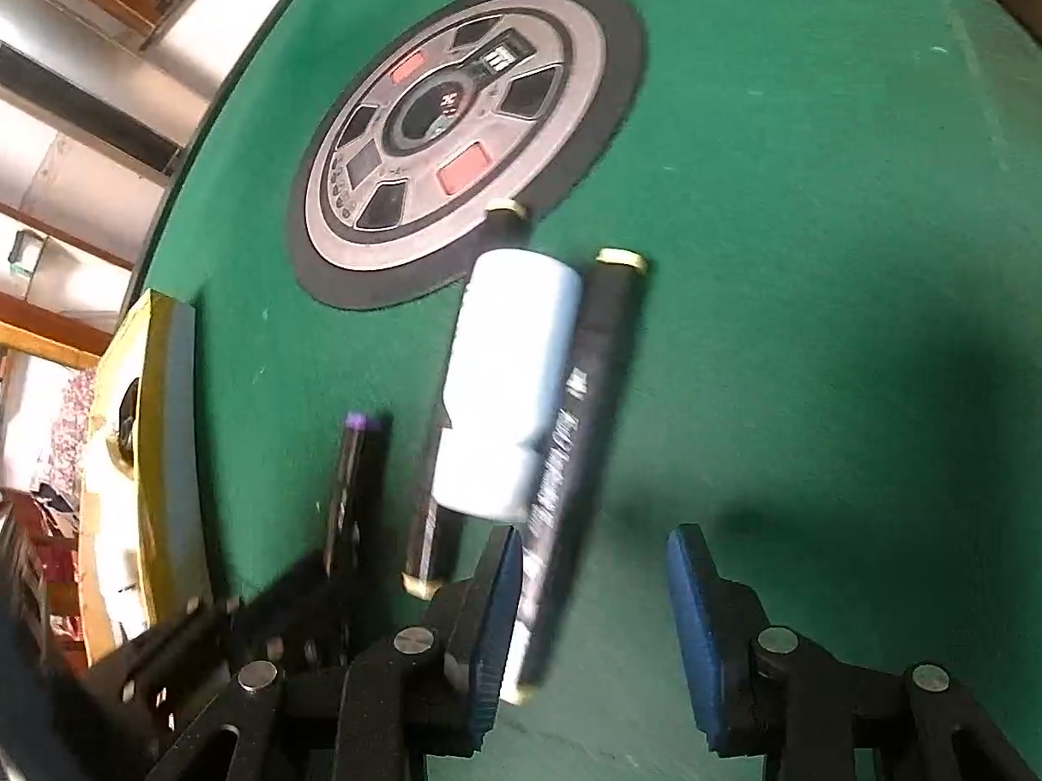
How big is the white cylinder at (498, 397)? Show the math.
Physical size ~ 7.9 cm
Opposite edges: (473, 516), (530, 251)
Apparent size = sqrt((530 - 473)**2 + (516 - 251)**2) = 271 px
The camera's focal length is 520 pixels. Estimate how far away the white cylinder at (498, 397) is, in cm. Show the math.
Depth = focal length * physical size / apparent size = 520 * 7.9 / 271 = 15.2 cm
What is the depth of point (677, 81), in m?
0.180
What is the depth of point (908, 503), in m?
0.125
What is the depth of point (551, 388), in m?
0.151
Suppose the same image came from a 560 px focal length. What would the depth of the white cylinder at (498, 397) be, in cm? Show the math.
Depth = focal length * physical size / apparent size = 560 * 7.9 / 271 = 16.3 cm
